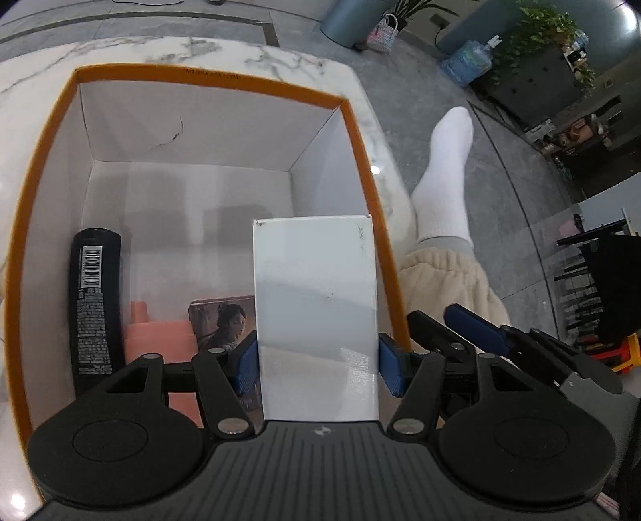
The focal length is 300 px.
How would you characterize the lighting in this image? Adequate indoor lighting with some reflections.
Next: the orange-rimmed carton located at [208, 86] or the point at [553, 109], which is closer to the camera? The orange-rimmed carton located at [208, 86]
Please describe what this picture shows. A black gripper holds a white box over an open, orange-rimmed container with several items inside, while a person's leg in a white sock is visible beside the table.
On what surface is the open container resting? The open container is resting on a white, marble-patterned tabletop.
